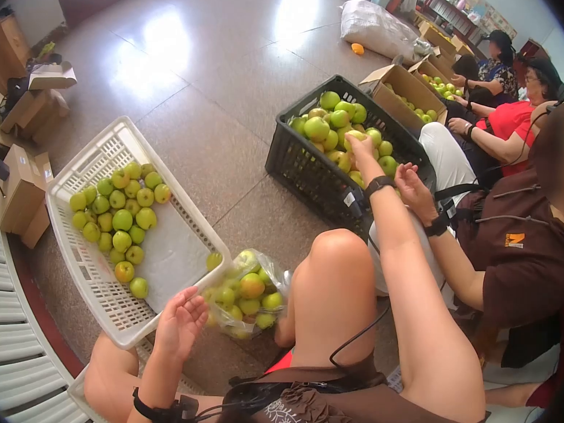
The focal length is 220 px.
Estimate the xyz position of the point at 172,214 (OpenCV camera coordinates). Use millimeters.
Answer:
(-370, 11, 691)

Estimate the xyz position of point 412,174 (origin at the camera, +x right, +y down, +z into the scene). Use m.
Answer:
(0.259, -0.071, 0.382)

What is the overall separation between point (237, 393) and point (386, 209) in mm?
428

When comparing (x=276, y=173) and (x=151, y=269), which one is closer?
(x=151, y=269)

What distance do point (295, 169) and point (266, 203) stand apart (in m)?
0.168

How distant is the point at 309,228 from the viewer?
0.788m

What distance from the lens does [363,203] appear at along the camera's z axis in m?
0.405

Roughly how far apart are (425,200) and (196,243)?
2.156 ft

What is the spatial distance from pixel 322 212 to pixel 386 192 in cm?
43.1

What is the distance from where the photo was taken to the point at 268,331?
649 millimetres

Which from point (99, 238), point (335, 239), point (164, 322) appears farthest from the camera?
point (99, 238)

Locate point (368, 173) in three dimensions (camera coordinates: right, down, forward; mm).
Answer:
(177, -77, 425)

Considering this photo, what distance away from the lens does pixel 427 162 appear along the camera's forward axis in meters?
0.653

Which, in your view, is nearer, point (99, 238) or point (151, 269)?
point (99, 238)

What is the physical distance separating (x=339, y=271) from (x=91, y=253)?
2.187ft

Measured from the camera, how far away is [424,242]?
1.327ft

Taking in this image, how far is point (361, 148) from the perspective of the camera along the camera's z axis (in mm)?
462

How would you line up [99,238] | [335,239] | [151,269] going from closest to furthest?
[335,239], [99,238], [151,269]

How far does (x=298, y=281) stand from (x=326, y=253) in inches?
2.74

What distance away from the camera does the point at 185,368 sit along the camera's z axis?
1.861 ft

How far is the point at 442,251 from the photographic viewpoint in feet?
1.192

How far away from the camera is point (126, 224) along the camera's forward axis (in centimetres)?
58.1
